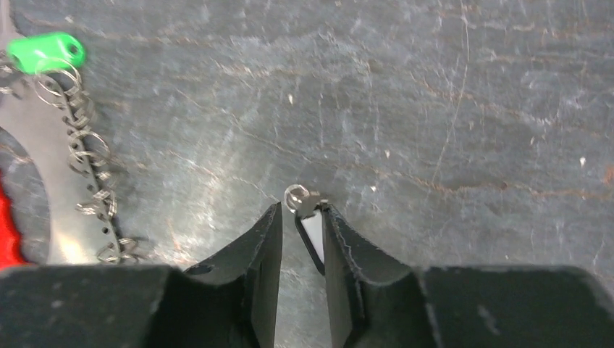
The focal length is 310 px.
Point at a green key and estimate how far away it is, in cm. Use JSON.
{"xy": [45, 52], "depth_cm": 20.8}
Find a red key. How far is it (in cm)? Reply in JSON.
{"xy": [14, 255], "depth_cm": 19.9}
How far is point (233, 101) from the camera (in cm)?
20.9
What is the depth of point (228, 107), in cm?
20.8
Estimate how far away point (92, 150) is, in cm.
20.9
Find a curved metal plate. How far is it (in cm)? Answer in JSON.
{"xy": [30, 119], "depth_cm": 21.2}
